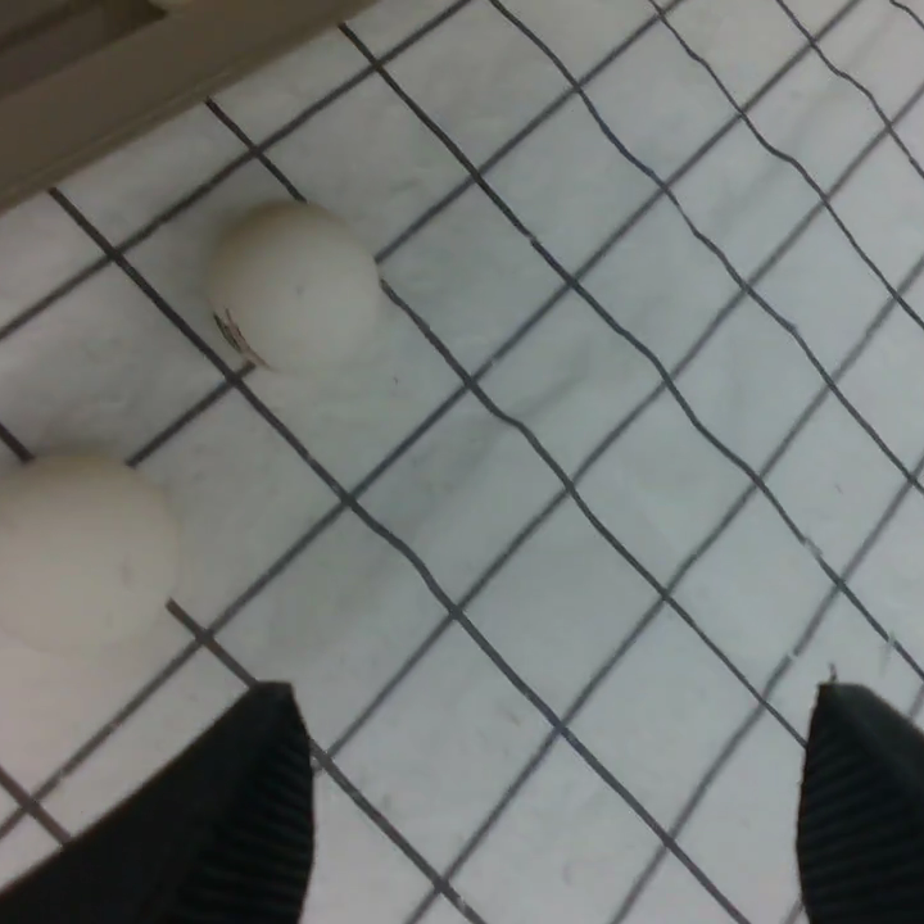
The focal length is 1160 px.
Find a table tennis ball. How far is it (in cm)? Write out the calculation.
Pixel: (73, 562)
Endpoints: (73, 457), (73, 651)
Size in the image = 651 - 457 = 194 px
Physical size ~ 3.9 cm
Distance = focal length * physical size / size in the image = 1160 * 3.9 / 194 = 23.3 cm
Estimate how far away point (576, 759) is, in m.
0.292
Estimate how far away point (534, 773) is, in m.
0.286
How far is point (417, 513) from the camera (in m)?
0.294
